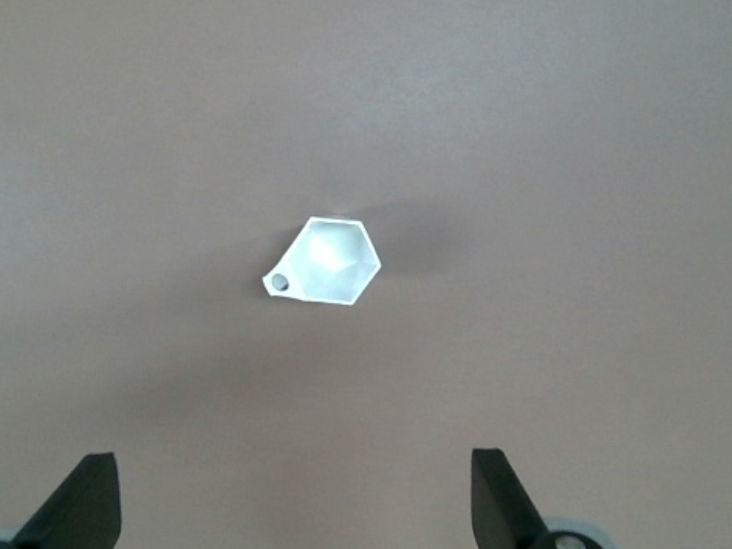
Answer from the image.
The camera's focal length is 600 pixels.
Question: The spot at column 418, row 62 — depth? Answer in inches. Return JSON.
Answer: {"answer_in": 23.2}

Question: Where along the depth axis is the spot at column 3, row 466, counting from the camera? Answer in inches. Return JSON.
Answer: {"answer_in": 27.0}

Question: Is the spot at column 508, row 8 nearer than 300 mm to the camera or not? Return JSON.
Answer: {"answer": false}

